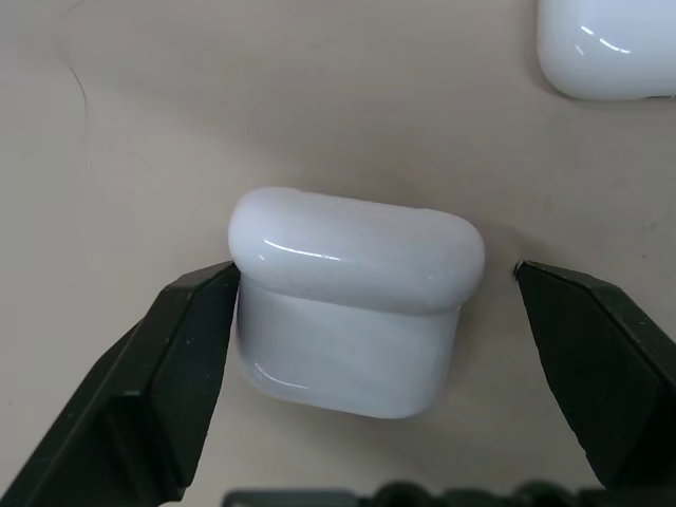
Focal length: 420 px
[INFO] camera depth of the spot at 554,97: 0.093 m
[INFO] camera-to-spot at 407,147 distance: 0.098 m
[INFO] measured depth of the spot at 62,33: 0.108 m
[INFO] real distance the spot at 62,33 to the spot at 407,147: 0.096 m
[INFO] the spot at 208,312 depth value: 0.079 m
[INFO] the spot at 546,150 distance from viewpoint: 0.095 m
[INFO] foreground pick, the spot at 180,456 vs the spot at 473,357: the spot at 180,456
